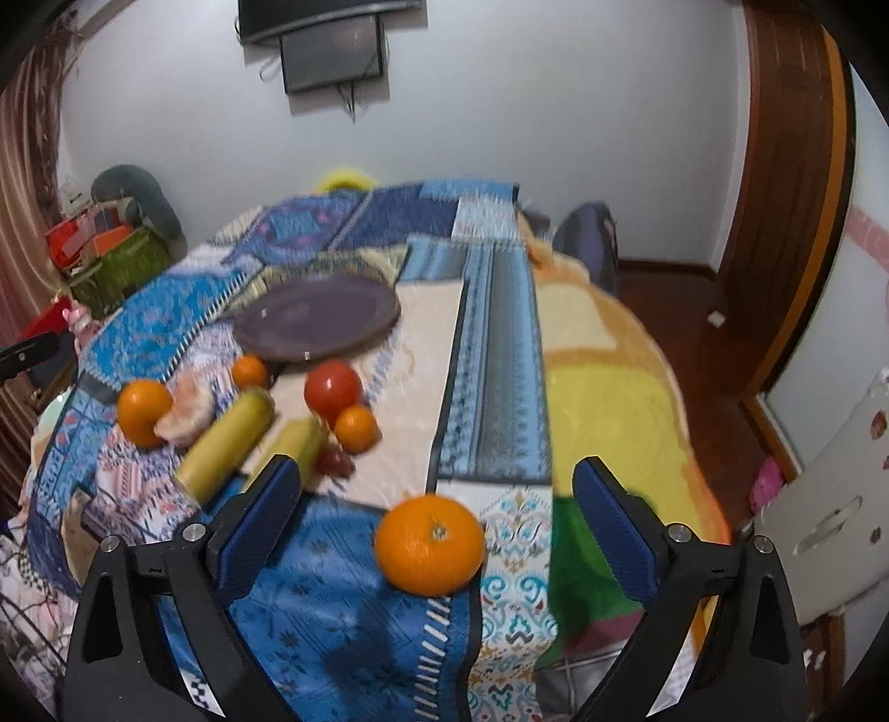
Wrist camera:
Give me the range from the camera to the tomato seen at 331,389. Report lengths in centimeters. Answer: about 25.6cm
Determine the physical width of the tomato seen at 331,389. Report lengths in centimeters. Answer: about 4.7cm
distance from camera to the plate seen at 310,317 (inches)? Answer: about 15.4in
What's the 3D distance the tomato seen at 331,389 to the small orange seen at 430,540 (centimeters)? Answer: about 14.0cm
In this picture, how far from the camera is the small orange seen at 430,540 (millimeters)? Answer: about 165mm
